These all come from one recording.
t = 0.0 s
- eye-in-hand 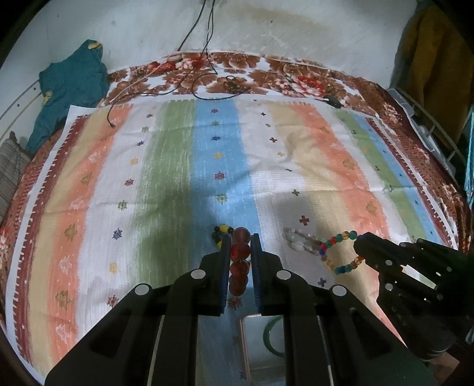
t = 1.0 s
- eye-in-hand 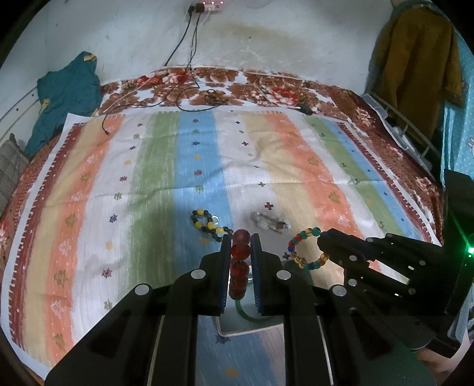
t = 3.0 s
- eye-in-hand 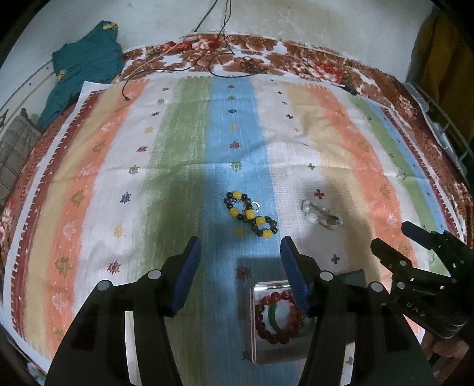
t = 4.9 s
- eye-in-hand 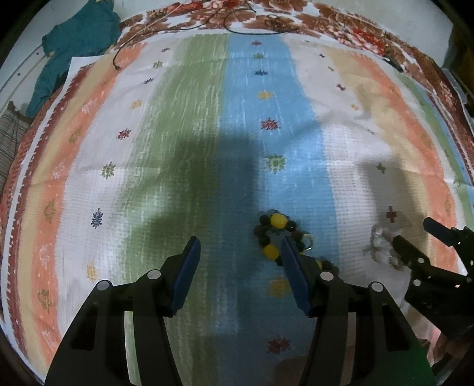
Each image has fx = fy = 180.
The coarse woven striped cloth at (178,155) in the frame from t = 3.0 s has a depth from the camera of thirty-two centimetres.
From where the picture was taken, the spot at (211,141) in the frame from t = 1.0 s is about fifty centimetres away.
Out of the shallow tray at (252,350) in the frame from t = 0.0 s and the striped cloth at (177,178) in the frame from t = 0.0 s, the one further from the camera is the striped cloth.
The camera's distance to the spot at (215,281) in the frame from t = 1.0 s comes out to seven centimetres.
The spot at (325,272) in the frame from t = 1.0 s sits thirty centimetres from the camera.
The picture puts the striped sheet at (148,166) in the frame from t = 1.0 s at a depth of forty-one centimetres.
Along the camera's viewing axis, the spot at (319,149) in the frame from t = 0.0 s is forty-three centimetres out.
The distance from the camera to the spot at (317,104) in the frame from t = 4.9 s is twenty-one centimetres.
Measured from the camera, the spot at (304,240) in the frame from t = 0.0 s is twenty-nine centimetres away.
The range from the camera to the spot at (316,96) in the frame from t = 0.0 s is sixty-four centimetres.
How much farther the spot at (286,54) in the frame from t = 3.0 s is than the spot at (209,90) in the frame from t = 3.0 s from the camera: seventeen centimetres.
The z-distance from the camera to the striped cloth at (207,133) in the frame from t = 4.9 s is nineteen centimetres.
